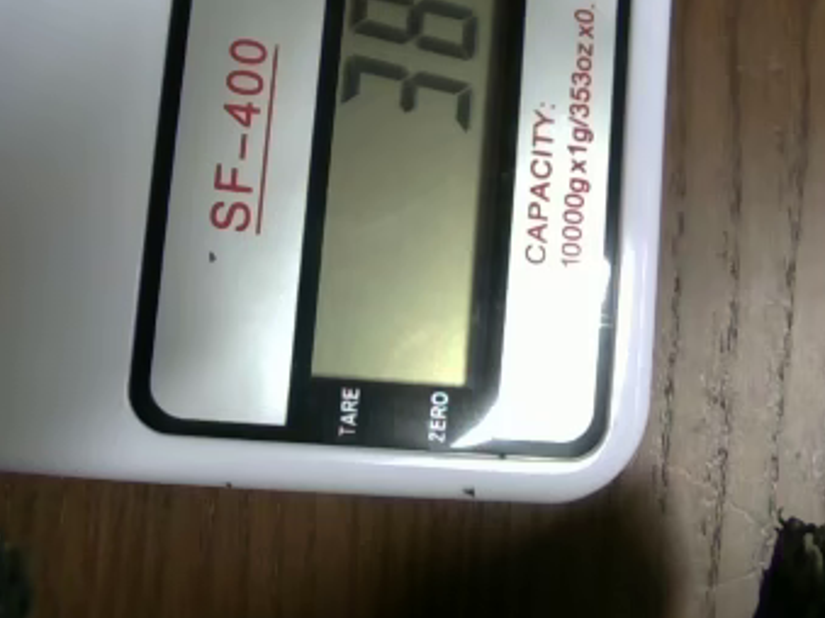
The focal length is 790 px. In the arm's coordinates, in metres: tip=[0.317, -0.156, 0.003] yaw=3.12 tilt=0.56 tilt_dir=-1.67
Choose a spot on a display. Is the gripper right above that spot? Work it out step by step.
Display: pixel (419, 32)
Going straight down, the gripper lands at: (387, 553)
Error right in the picture ≈ 0.003 m
Error up in the picture ≈ 0.066 m
Picture right, in the arm's axes = (cos(yaw), sin(yaw)) = (cos(3.12), sin(3.12)) = (-1.000, 0.022)
Picture up, in the arm's axes = (-sin(yaw), cos(yaw)) = (-0.022, -1.000)
Move = error right × picture right + error up × picture up = 0.003 × (-1.000, 0.022) + 0.066 × (-0.022, -1.000) = (-0.004, -0.066) m
New position = tip + move = (0.317, -0.156) + (-0.004, -0.066) = (0.313, -0.222) m
Distance to move = √((-0.004)² + (-0.066)²) = 0.066 m
Lined up (within 0.02 m)? 0.066 ≥ 0.02, so no
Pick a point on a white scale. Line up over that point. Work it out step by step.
White scale: pixel (137, 156)
Going straight down, the gripper lands at: (387, 553)
Error right in the picture ≈ -0.030 m
Error up in the picture ≈ 0.048 m
Picture right, in the arm's axes = (cos(yaw), sin(yaw)) = (cos(3.12), sin(3.12)) = (-1.000, 0.022)
Picture up, in the arm's axes = (-sin(yaw), cos(yaw)) = (-0.022, -1.000)
Move = error right × picture right + error up × picture up = -0.030 × (-1.000, 0.022) + 0.048 × (-0.022, -1.000) = (0.029, -0.049) m
New position = tip + move = (0.317, -0.156) + (0.029, -0.049) = (0.346, -0.205) m
Distance to move = √(0.029² + (-0.049)²) = 0.057 m
Lined up before the move (within 0.02 m)? 0.057 ≥ 0.02, so no
